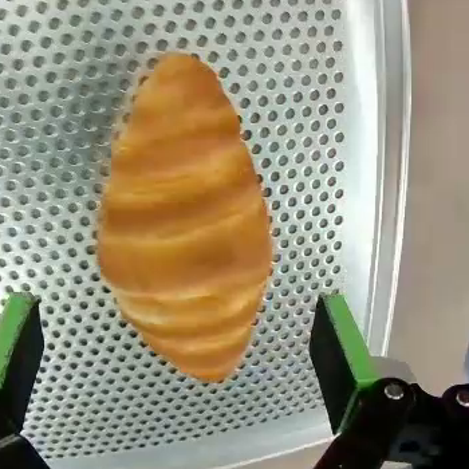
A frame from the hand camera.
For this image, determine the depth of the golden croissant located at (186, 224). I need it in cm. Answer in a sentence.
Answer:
Measured from the camera, the golden croissant located at (186, 224) is 16.7 cm away.
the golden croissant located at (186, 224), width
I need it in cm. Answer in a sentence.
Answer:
The golden croissant located at (186, 224) is roughly 6.4 cm across.
